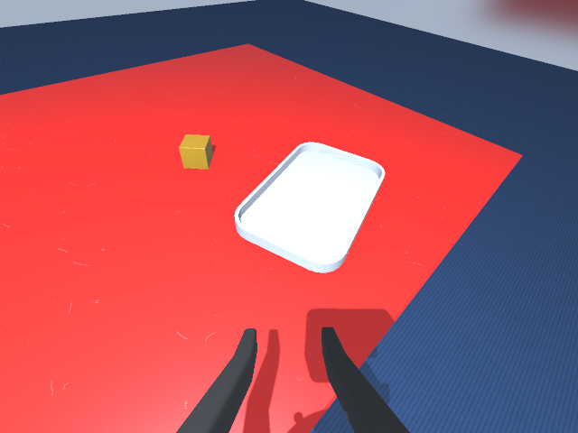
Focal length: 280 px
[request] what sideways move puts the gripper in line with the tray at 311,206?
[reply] 0.029 meters to the right, roughly.
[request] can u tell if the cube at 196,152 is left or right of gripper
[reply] Pretty sure it's left.
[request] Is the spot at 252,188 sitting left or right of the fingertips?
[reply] From what I can see, left.
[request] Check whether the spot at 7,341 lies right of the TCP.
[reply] No.
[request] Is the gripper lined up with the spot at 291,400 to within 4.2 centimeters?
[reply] No.
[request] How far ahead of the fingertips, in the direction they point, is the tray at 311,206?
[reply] Estimated 0.199 meters.
